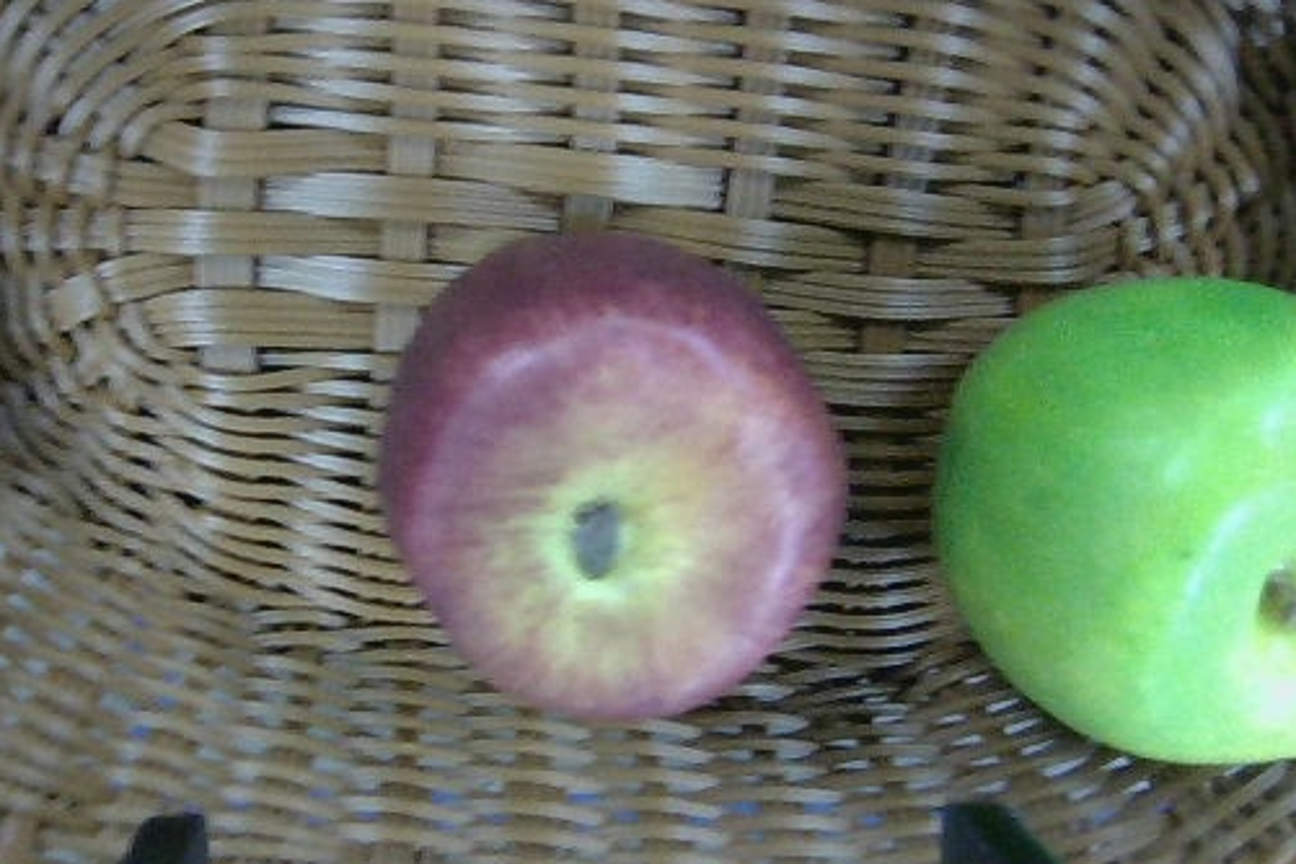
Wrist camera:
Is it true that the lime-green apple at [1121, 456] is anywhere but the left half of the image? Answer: yes
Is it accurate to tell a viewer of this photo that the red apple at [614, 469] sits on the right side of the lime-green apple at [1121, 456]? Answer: no
